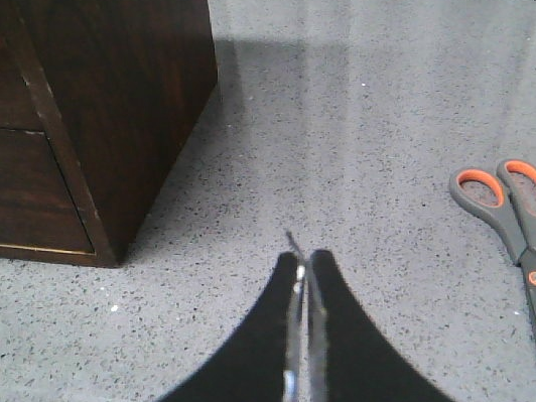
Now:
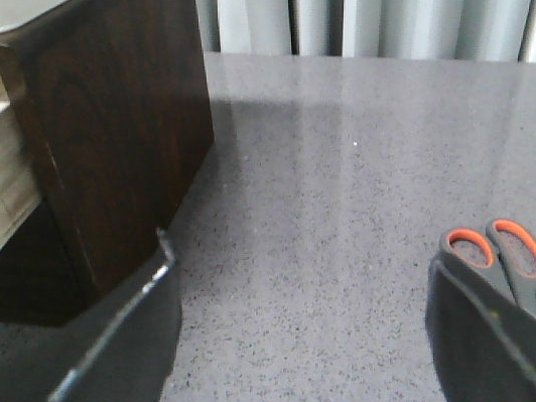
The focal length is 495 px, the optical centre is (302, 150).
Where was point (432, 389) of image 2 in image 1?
[439, 325]
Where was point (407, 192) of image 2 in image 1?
[416, 134]
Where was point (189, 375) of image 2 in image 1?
[196, 309]
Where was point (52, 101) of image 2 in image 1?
[45, 23]
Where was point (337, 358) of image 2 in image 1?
hidden
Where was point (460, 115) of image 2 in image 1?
[473, 56]
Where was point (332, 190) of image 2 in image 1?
[340, 131]
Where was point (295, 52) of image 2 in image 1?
out of view
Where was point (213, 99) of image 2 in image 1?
[216, 37]
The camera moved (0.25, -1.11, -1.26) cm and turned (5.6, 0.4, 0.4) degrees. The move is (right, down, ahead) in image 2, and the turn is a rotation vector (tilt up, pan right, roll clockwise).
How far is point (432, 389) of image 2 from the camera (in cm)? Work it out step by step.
In image 1: (439, 325)
Lens distortion: small
With the camera's turn undone = (439, 325) rotated by (-5.6, -0.4, -0.4) degrees = (442, 380)
Shift in x = 442 - 432 = 10 px
Pixels from centre = 442 - 302 = 140 px
Depth = (focal length * move right - pixels from centre * move ahead) / shift = (495 * 0.25 - 140 * (-1.26)) / 10 = (123.75 - (-176.4)) / 10 = 300.15 / 10 = 30.0 cm
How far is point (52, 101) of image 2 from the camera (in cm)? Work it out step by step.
In image 1: (45, 23)
Lens distortion: small
With the camera's turn undone = (45, 23) rotated by (-5.6, -0.4, -0.4) degrees = (45, 75)
Shift in y = 75 - 101 = -26 px
Pixels from centre = 75 - 150 = -75 px
Depth = (focal length * move down - pixels from centre * move ahead) / shift = (495 * (-1.11) - (-75) * (-1.26)) / (-26) = (-549.45 - 94.5) / (-26) = -643.95 / (-26) = 24.8 cm
